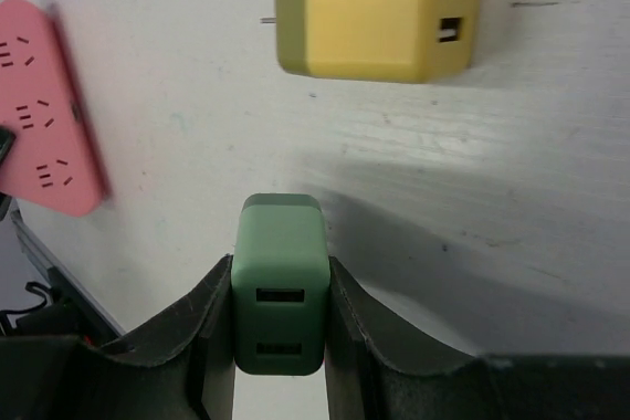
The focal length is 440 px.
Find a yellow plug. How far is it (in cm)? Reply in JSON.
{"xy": [370, 11], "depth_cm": 9.3}
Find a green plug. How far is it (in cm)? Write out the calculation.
Pixel: (280, 263)
Endpoints: (232, 284), (328, 284)
Size in pixels = 328 - 232 = 96 px
Actual size: about 2.5 cm
Distance = focal length * actual size / size in pixels = 440 * 2.5 / 96 = 11.5 cm
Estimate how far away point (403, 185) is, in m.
0.132
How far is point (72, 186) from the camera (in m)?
0.309
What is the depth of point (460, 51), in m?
0.099
